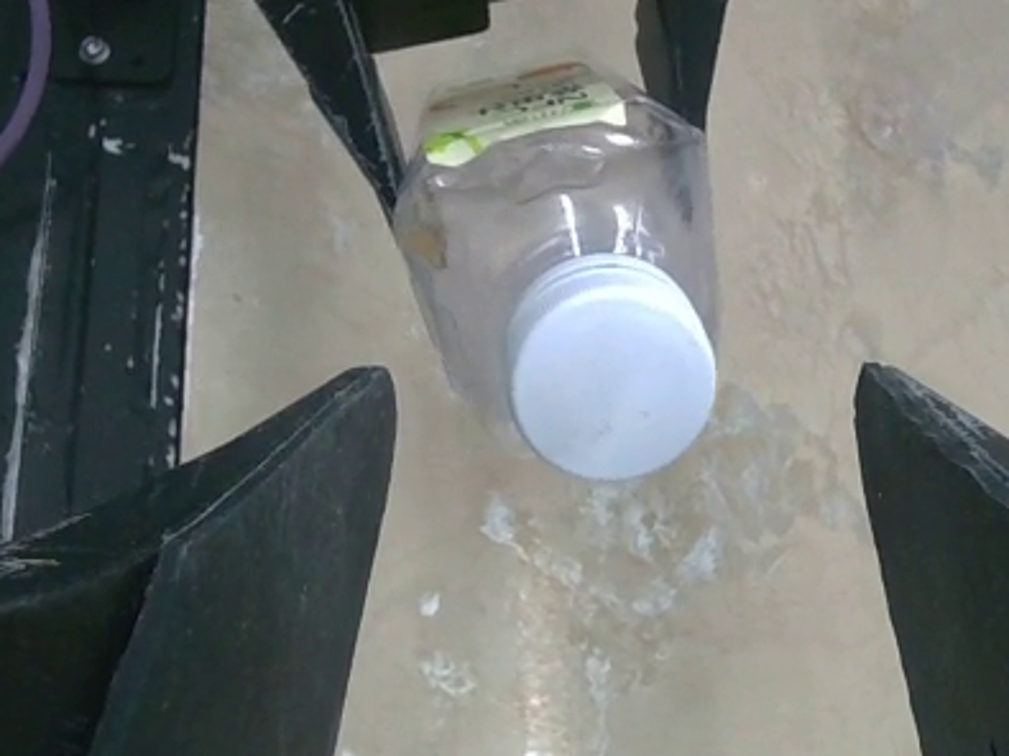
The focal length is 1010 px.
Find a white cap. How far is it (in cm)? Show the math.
Location: (609, 351)
Edge pixels: (611, 254), (611, 478)
Size in the image = 478 - 254 = 224 px
Physical size ≈ 4.2 cm
Distance from the camera = focal length × physical size / size in the image = 1010 × 4.2 / 224 = 18.9 cm
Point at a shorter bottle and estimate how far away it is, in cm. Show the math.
Location: (553, 228)
Edge pixels: (416, 284), (714, 262)
Size in the image = √((714 - 416)² + (284 - 262)²) = 299 px
Physical size ≈ 7.0 cm
Distance from the camera = focal length × physical size / size in the image = 1010 × 7.0 / 299 = 23.6 cm
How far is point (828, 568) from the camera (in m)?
0.502
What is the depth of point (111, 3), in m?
0.497
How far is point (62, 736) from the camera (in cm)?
6.3
